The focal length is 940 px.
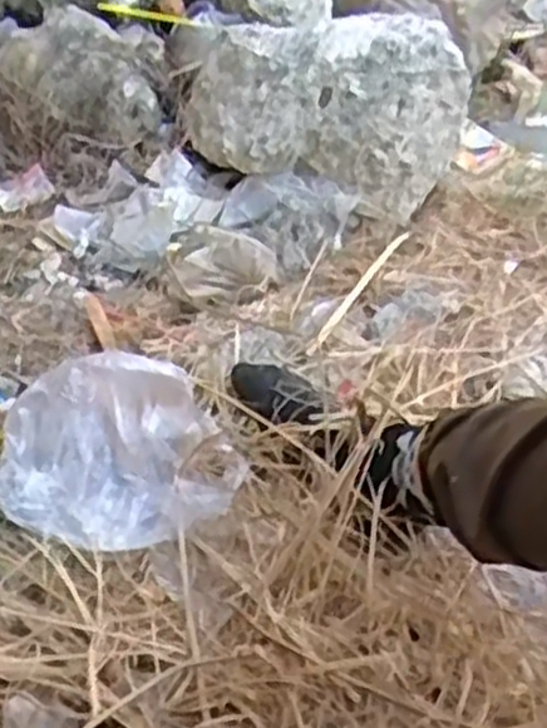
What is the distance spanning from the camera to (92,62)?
1229mm

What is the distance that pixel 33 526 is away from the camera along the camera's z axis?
0.808 meters

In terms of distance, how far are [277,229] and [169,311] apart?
17.5 centimetres

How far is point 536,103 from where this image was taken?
131.8cm

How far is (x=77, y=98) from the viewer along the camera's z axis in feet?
4.005

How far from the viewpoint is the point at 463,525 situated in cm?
69.4

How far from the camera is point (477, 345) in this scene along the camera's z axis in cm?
102.7

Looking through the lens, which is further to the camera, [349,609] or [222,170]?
[222,170]

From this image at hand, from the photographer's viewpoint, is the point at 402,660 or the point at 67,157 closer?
the point at 402,660

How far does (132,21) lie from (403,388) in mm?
732

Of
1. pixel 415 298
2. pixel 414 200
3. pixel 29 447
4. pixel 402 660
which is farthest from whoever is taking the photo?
pixel 414 200

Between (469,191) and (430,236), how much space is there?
4.50 inches

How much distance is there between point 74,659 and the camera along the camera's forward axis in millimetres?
736

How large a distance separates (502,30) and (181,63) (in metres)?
0.475

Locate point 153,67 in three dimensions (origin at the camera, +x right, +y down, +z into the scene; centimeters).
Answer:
(-16.3, -40.4, 128.6)

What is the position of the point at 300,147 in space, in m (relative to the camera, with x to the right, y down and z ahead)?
(0.033, -0.268, 1.165)

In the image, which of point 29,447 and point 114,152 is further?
point 114,152

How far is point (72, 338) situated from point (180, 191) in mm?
273

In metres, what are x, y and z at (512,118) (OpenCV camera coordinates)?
(0.342, -0.351, 1.348)

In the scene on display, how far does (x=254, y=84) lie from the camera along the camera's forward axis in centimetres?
116.7

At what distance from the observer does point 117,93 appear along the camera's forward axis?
121.6 centimetres

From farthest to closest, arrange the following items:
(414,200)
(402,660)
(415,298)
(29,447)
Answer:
(414,200) → (415,298) → (29,447) → (402,660)

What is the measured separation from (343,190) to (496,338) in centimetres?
28.2
